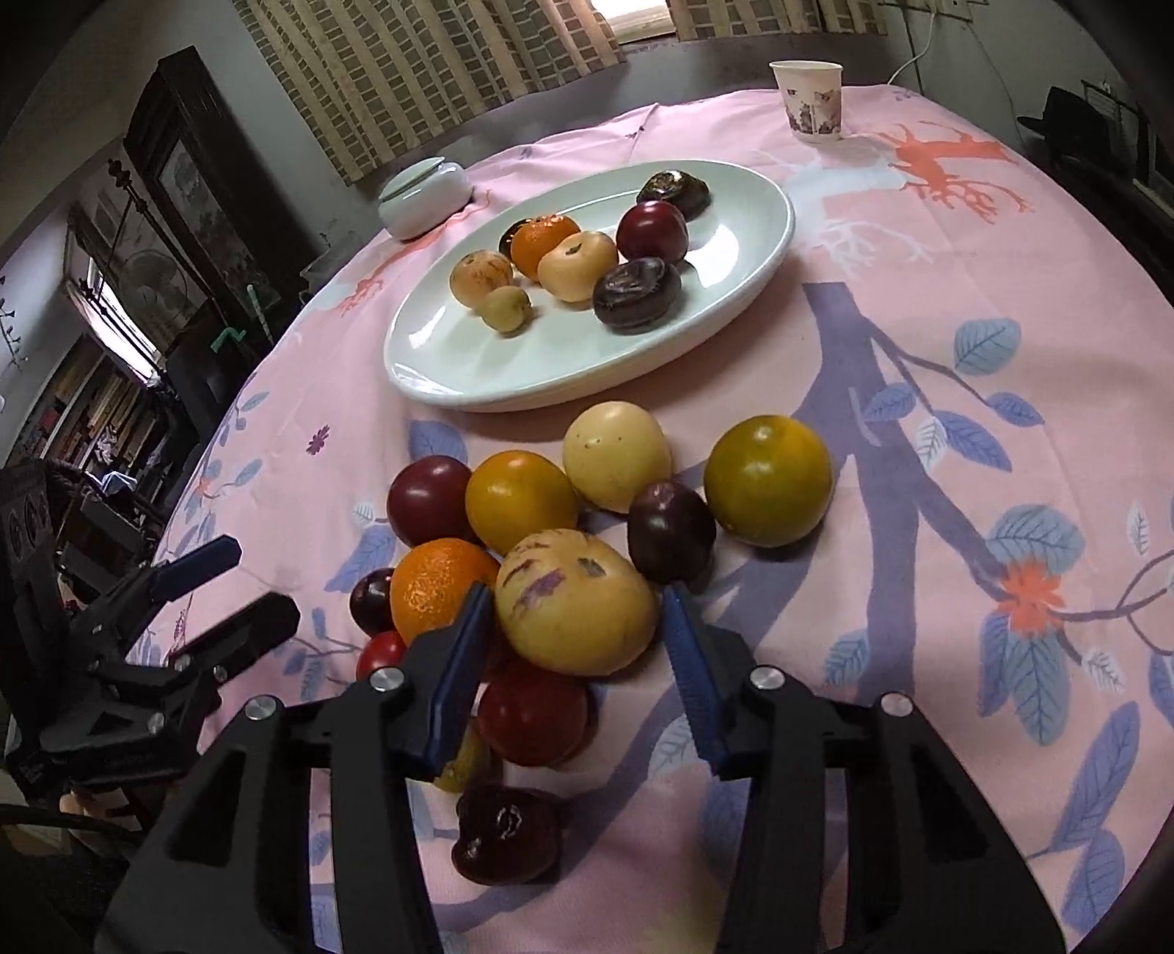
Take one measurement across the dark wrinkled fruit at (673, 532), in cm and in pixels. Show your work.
Physical size ≈ 2.6 cm
Endpoints: (627, 532), (716, 532)
Size in pixels = 716 - 627 = 89 px
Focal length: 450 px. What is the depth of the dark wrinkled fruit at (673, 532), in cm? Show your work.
Depth = focal length * physical size / size in pixels = 450 * 2.6 / 89 = 13.1 cm
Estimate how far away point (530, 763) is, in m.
0.10
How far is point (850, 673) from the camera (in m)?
0.10
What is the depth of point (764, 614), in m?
0.12
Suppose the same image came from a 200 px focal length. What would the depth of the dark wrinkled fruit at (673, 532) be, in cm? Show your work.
Depth = focal length * physical size / size in pixels = 200 * 2.6 / 89 = 5.8 cm
